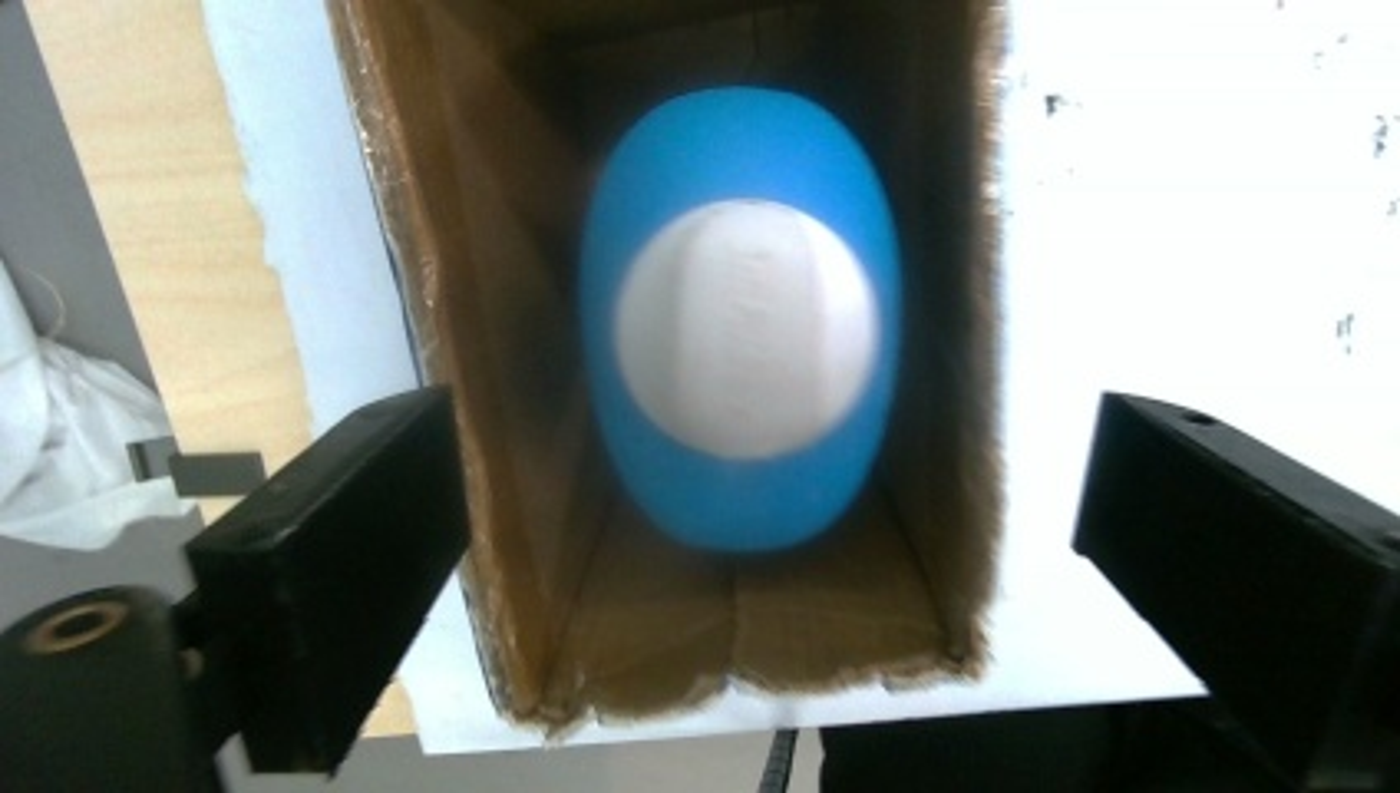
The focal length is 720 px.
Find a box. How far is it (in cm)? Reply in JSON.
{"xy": [794, 619], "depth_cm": 15.2}
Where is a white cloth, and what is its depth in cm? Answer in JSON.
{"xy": [80, 408], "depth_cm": 103.0}
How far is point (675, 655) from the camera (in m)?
0.152
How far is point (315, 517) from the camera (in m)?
0.067
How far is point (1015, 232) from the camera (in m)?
0.269
